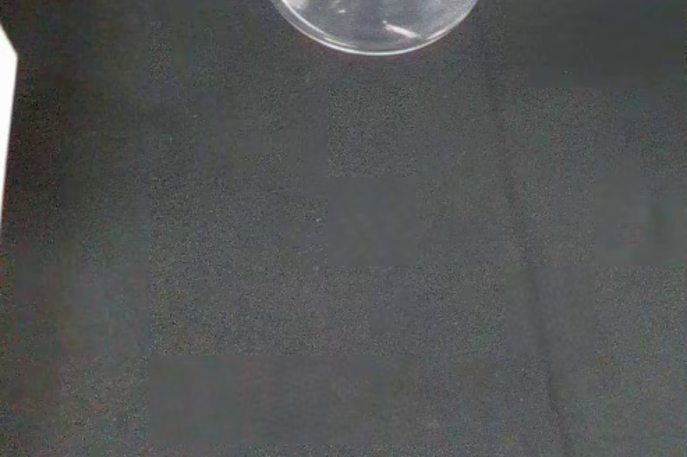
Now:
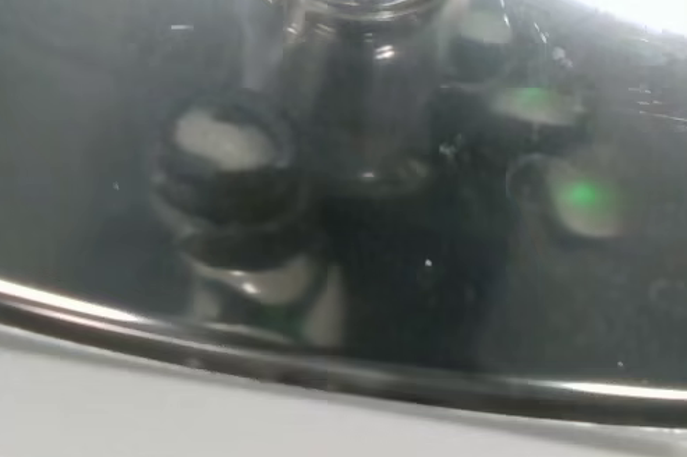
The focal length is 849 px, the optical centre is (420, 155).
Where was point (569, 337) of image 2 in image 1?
out of view
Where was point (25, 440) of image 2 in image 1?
out of view
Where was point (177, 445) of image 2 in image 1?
out of view
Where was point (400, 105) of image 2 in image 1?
out of view
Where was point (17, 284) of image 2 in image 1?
out of view
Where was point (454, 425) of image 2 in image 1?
out of view
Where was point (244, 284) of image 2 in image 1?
out of view
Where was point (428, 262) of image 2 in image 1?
out of view
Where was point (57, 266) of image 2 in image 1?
out of view
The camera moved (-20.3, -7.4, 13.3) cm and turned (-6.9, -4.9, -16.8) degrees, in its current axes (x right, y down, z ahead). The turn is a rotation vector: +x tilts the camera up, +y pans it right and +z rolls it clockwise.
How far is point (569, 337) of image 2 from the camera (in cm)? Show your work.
Match in image 1: out of view, so can't triangulate
Depth by eye ~ 14.6 cm
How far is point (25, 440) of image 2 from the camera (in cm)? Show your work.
Match in image 1: out of view, so can't triangulate
Depth by eye ~ 13.8 cm
